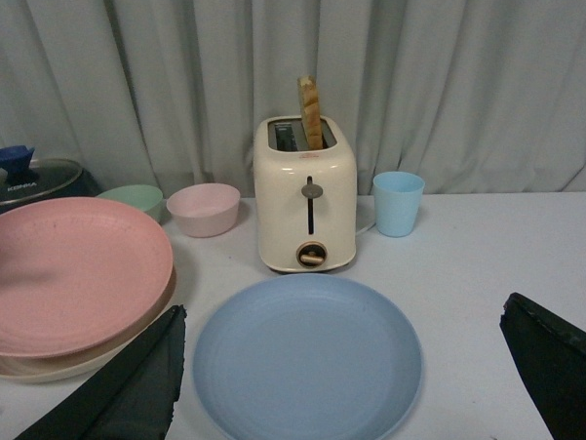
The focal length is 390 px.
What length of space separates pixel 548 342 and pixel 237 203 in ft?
1.830

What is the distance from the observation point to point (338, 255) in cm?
50.5

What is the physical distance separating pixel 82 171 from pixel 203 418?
47.2 centimetres

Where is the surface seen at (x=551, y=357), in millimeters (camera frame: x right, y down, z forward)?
(54, 29, 80)

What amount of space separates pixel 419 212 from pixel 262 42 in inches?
14.57

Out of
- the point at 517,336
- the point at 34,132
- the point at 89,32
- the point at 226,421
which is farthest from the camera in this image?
the point at 34,132

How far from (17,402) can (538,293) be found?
23.20 inches

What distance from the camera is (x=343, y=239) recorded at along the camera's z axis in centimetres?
49.8

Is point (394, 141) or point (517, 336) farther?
point (394, 141)

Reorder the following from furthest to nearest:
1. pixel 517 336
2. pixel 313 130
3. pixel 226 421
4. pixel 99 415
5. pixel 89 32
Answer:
pixel 89 32, pixel 313 130, pixel 226 421, pixel 517 336, pixel 99 415

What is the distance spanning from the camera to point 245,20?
54.5cm

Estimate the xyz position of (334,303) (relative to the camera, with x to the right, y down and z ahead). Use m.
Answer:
(0.049, 0.099, 0.459)

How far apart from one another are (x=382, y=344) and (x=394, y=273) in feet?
0.452

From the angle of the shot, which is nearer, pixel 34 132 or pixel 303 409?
pixel 303 409

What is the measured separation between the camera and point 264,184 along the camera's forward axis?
0.465 m

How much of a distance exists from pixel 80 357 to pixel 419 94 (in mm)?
564

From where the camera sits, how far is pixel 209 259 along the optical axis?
1.838ft

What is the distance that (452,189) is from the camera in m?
0.707

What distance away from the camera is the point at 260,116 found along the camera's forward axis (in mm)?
613

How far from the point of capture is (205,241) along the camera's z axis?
0.600 metres

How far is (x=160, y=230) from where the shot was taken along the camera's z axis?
49.3 centimetres

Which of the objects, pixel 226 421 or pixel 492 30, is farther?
pixel 492 30

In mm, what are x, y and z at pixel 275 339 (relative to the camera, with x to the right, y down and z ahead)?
(-19, 128, 418)
